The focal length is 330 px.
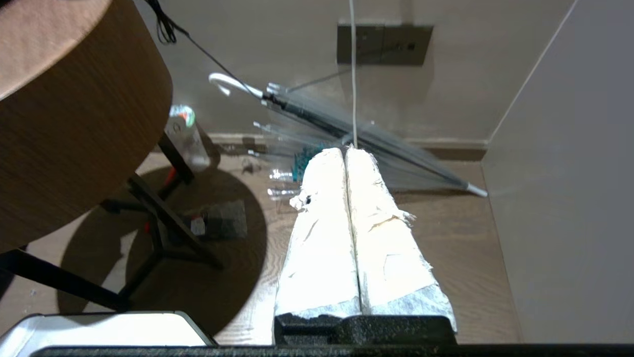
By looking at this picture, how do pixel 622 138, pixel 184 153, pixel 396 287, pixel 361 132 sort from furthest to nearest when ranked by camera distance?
pixel 184 153 → pixel 361 132 → pixel 622 138 → pixel 396 287

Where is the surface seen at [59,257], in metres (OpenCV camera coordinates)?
(-0.677, 0.207, 0.847)

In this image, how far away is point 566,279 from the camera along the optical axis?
0.568 metres

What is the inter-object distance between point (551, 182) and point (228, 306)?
725mm

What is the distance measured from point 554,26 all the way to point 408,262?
0.731 meters

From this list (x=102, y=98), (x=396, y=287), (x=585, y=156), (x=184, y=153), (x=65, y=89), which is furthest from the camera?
(x=184, y=153)

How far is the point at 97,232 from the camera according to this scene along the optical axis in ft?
2.873

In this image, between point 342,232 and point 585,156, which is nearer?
point 342,232

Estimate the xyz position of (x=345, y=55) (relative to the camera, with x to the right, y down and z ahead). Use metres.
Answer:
(0.057, -0.253, 0.673)

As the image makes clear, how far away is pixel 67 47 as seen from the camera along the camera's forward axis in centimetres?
29.1

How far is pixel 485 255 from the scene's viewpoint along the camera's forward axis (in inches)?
31.75

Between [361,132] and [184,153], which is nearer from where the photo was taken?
[361,132]

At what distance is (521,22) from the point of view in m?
0.595

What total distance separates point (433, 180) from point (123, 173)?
701 millimetres

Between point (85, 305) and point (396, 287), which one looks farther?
point (85, 305)

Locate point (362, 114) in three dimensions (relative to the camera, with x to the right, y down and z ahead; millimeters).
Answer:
(114, -161, 824)

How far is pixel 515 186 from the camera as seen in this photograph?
0.747m

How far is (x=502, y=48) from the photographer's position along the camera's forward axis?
25.28 inches

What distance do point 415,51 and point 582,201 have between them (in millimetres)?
395

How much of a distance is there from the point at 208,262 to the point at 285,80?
1.500 ft

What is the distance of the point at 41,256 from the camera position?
84.9 centimetres

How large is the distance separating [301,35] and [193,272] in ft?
1.976

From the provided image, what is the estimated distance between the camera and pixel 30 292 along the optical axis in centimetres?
79.4
